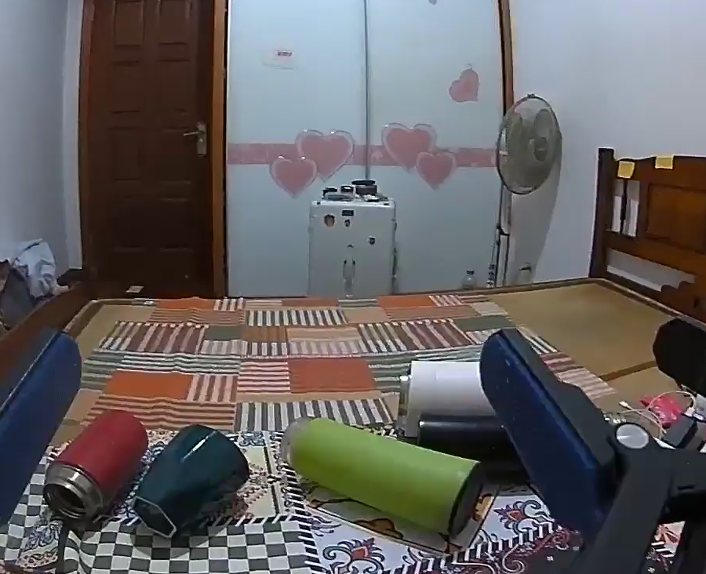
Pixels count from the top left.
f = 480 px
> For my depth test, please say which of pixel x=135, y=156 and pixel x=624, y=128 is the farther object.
Pixel x=135, y=156.
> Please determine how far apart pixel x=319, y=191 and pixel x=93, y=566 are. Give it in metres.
About 2.14 meters.
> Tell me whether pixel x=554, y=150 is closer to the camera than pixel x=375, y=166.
Yes.
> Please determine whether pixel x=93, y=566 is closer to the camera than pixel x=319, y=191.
Yes.
